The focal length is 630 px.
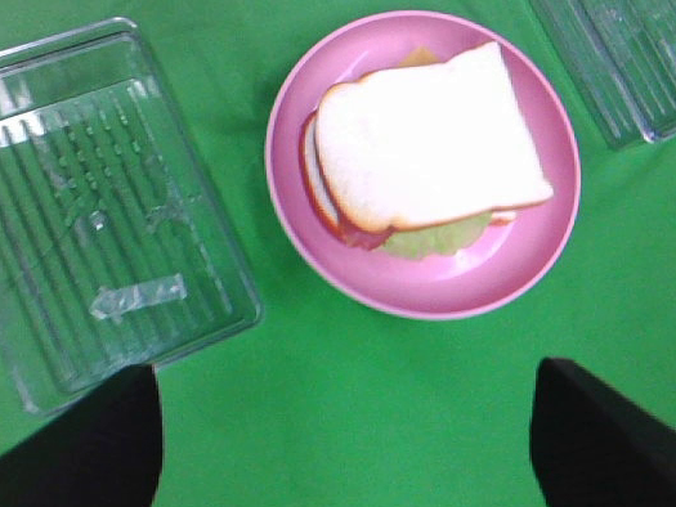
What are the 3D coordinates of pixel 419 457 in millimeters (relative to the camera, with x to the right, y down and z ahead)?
(52, 131, 411)

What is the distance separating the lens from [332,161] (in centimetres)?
37.3

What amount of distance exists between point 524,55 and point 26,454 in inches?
16.21

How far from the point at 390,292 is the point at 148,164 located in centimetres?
17.4

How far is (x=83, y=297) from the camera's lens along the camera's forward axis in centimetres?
38.6

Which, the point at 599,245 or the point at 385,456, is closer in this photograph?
the point at 385,456

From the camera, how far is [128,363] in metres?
0.387

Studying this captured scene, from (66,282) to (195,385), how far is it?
99mm

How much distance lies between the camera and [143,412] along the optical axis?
110 mm

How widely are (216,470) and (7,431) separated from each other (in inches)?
4.77

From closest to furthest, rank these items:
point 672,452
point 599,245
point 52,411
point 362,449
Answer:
1. point 672,452
2. point 52,411
3. point 362,449
4. point 599,245

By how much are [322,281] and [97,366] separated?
5.72 inches

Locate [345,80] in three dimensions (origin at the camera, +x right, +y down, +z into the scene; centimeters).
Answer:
(0.5, -11.6, 42.4)

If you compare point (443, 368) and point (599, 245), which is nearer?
point (443, 368)

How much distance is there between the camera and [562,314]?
44.2cm

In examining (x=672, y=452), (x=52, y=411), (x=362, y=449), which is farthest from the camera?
(x=362, y=449)

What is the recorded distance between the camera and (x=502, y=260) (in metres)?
0.429

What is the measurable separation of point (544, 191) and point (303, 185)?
0.151 m

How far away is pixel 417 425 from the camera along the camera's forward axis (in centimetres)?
41.4

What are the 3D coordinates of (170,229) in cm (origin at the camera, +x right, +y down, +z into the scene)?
(-10.5, -1.5, 39.9)

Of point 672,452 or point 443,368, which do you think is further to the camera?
point 443,368

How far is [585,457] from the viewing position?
0.326ft

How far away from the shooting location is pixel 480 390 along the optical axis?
0.424 meters
